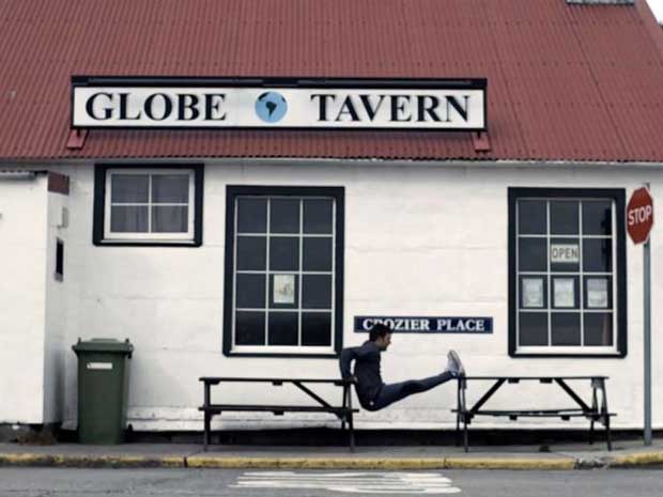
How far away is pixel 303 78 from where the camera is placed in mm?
16422

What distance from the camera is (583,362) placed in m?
16.5

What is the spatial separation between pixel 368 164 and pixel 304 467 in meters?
4.01

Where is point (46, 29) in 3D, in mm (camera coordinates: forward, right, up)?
(18719, -3842, 2956)

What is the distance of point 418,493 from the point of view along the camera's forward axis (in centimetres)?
1191

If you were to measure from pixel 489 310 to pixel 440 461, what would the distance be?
2657 millimetres

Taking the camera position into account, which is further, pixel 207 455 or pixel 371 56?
pixel 371 56

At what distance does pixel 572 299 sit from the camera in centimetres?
1672

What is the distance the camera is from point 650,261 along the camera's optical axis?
1605 cm

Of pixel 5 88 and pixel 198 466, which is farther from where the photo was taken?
pixel 5 88

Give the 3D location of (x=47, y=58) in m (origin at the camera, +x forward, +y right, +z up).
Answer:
(18.09, -3.70, 2.48)

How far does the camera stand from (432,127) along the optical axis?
16.5 metres

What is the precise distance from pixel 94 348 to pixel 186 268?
1464mm

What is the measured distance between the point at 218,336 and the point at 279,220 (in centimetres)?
158

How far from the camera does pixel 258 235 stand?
16.7m

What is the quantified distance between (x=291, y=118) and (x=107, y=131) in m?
2.24

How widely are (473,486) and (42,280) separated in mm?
5943

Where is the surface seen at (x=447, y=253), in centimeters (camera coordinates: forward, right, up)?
(1652, 138, -6)

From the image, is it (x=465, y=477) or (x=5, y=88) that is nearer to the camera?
(x=465, y=477)

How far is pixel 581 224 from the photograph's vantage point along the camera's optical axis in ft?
55.1

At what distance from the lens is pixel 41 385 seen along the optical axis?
1569 centimetres
